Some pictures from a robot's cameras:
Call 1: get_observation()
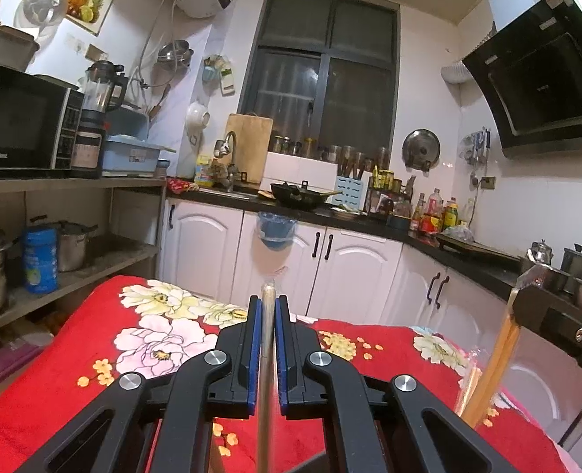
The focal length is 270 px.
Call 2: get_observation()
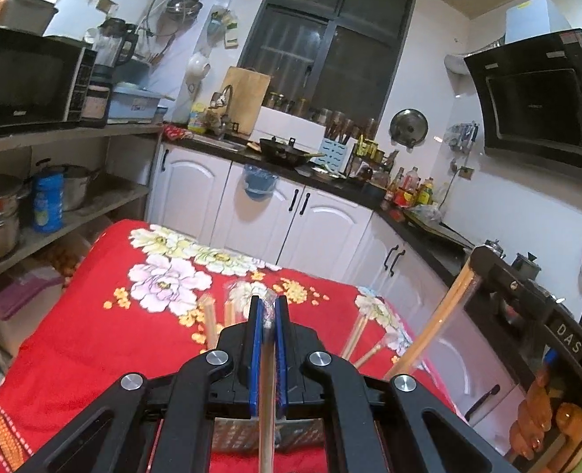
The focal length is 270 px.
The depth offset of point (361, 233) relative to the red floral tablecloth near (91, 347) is 1228 millimeters.
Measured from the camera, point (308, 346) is 85 millimeters away.
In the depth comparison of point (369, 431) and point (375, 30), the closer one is point (369, 431).
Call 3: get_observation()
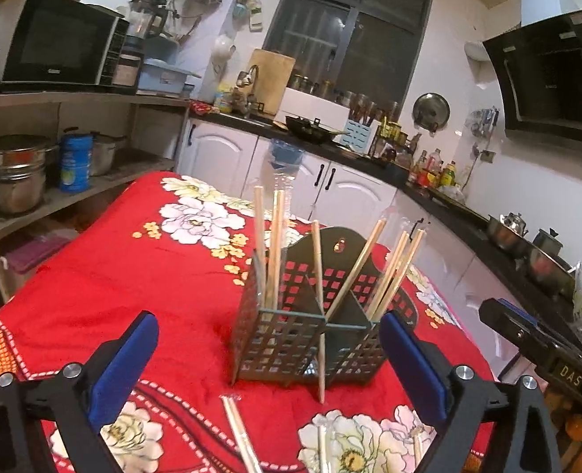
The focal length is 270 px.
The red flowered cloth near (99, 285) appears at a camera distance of 270 millimeters.
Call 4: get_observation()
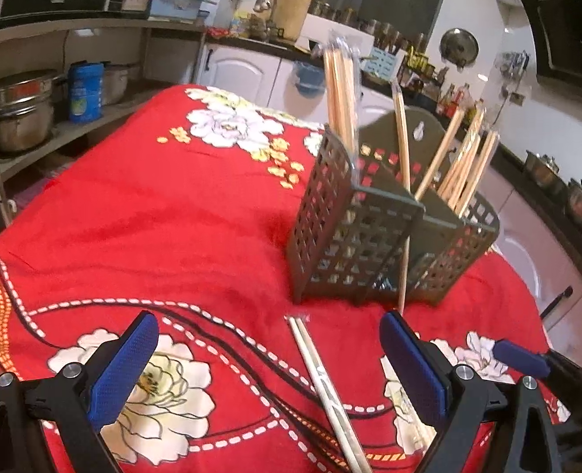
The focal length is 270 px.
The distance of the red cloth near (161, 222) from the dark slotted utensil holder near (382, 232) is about 179 millimeters.
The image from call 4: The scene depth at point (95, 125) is 664 millimeters.
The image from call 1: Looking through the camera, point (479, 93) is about 1388 millimeters away.
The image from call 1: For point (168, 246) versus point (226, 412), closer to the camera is point (226, 412).
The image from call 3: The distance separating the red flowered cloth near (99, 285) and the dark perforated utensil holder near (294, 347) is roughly 242 millimeters.
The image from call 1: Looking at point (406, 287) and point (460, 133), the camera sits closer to point (406, 287).
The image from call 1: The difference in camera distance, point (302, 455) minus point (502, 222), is -953 millimeters.
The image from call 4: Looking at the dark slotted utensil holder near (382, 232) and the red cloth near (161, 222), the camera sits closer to the dark slotted utensil holder.
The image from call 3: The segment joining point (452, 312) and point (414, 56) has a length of 1989 millimeters.
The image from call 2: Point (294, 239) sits 1535 millimeters from the camera.
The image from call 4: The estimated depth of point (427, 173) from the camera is 221 millimeters.
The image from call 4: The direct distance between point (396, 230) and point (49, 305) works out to 248 millimeters.
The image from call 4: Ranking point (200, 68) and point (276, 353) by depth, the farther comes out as point (200, 68).
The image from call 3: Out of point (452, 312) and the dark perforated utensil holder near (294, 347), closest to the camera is the dark perforated utensil holder near (294, 347).
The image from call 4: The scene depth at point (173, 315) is 163 millimeters.
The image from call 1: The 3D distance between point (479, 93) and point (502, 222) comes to 963 millimeters.
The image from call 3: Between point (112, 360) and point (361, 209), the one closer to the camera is point (112, 360).
